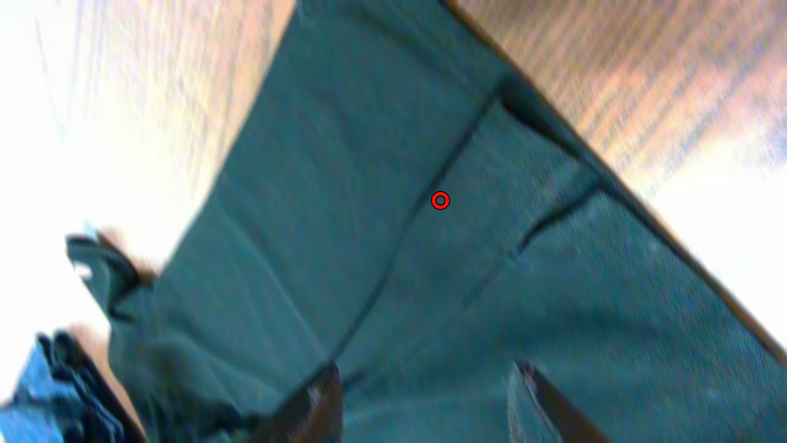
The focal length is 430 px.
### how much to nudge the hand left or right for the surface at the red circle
Right 0.008 metres.

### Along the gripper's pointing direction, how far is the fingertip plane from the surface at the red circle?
0.129 metres.

